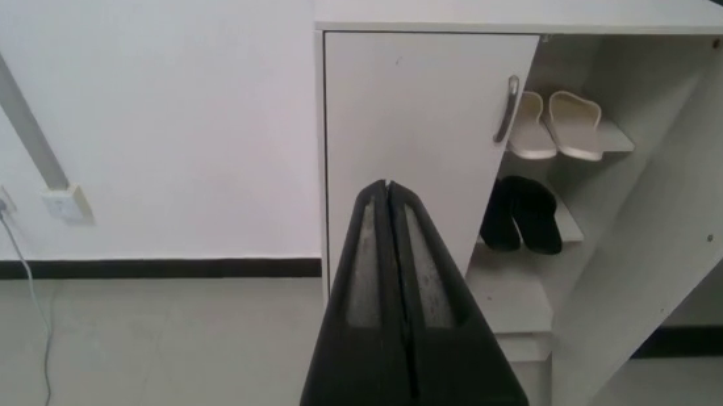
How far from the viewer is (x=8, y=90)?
0.847 meters

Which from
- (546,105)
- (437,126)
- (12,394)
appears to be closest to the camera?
(437,126)

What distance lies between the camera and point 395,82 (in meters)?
0.569

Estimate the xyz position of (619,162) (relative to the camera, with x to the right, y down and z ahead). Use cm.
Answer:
(48.5, -7.6, 81.8)

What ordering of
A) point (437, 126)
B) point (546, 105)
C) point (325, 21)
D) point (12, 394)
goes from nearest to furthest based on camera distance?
point (325, 21), point (437, 126), point (546, 105), point (12, 394)

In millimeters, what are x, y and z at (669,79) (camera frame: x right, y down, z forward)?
(491, -197, 697)

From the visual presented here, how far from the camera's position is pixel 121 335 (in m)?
1.113

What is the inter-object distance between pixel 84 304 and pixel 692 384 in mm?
1643

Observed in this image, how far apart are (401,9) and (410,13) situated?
18mm

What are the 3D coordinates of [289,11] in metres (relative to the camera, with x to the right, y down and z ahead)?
(-0.133, -0.354, 0.801)

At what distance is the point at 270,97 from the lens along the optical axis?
0.908 meters

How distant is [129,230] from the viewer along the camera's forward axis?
3.701 ft

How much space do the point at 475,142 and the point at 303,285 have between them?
76.6cm

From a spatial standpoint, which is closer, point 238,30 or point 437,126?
point 437,126

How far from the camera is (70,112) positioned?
89.8 cm

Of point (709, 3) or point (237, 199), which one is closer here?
point (709, 3)

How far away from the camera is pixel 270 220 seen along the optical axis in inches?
44.64

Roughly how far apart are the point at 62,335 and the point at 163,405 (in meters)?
0.359

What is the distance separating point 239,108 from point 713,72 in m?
0.812

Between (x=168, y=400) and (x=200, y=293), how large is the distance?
0.295 m

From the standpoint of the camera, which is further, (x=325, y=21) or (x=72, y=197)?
(x=72, y=197)

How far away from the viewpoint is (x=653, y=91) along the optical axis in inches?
28.79

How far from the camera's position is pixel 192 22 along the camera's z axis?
80.3 centimetres
